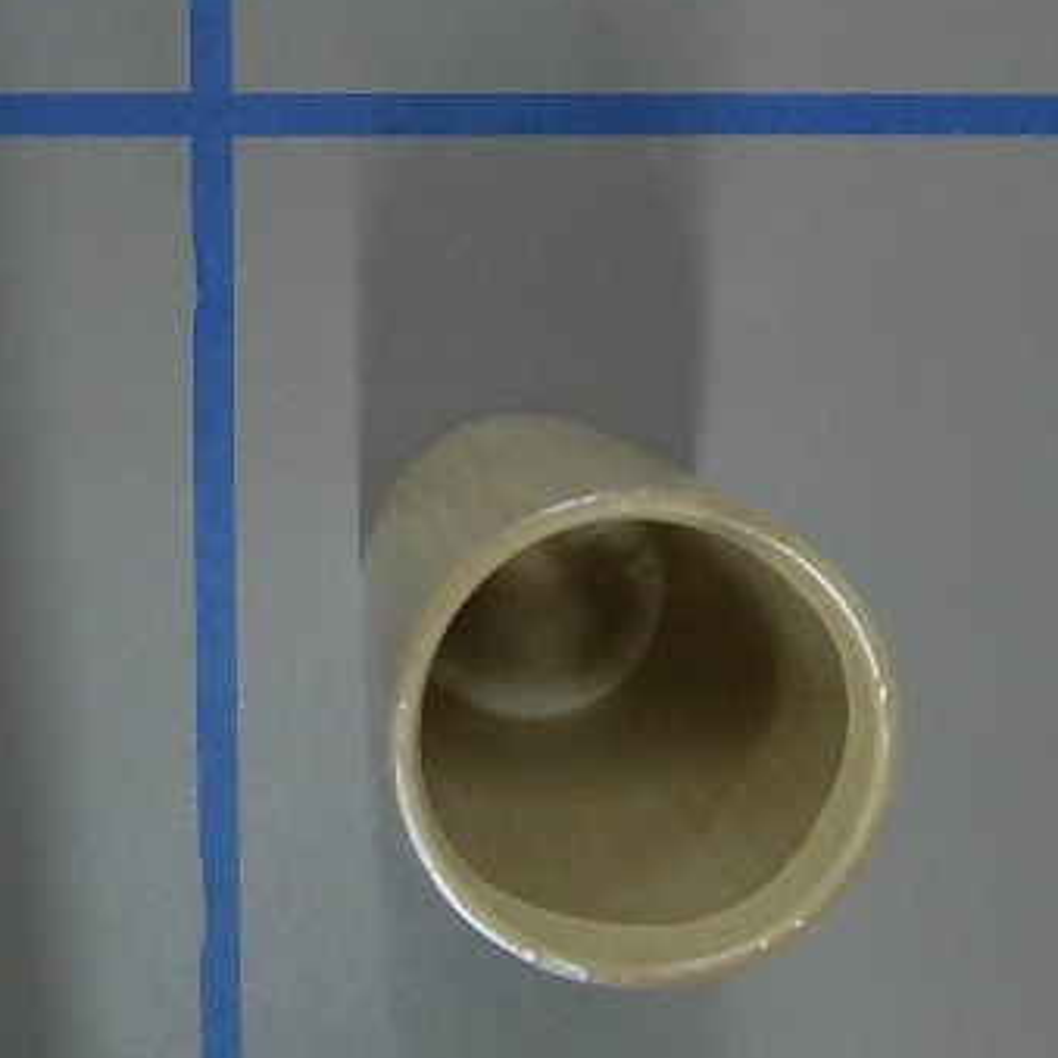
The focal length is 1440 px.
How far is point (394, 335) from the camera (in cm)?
34.3
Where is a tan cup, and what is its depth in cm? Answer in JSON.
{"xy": [641, 697], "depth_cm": 33.3}
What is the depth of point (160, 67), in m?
0.335
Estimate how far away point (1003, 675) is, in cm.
35.9
